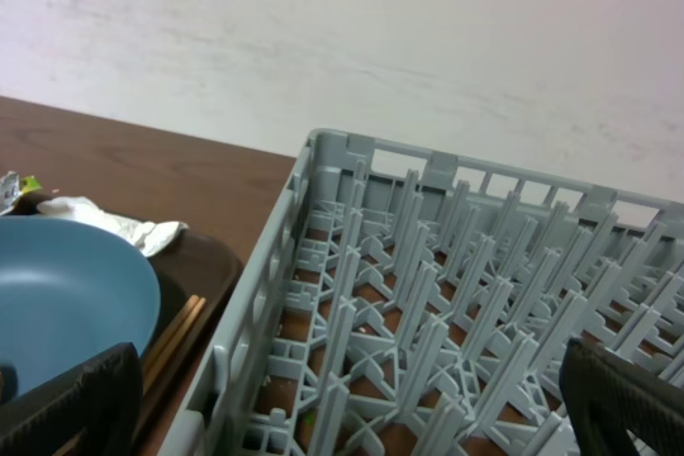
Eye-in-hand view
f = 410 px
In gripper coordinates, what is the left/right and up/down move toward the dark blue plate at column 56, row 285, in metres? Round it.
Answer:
0.22m to the left, 0.09m down
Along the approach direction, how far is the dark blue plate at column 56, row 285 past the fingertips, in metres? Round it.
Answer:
0.18m
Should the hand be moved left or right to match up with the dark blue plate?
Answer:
left
